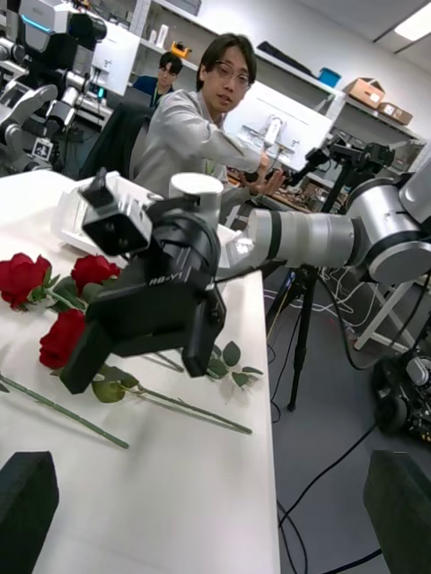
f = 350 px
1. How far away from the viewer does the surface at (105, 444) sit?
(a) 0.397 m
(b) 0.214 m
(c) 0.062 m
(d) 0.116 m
(a)
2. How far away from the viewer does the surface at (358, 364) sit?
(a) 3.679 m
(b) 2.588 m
(b)
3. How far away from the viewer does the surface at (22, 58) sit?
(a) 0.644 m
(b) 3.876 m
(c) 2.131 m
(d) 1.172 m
(c)
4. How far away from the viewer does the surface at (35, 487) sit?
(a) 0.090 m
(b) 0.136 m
(a)
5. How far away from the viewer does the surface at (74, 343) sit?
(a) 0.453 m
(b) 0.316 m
(a)
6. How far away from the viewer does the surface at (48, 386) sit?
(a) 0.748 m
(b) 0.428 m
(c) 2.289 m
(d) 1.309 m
(b)
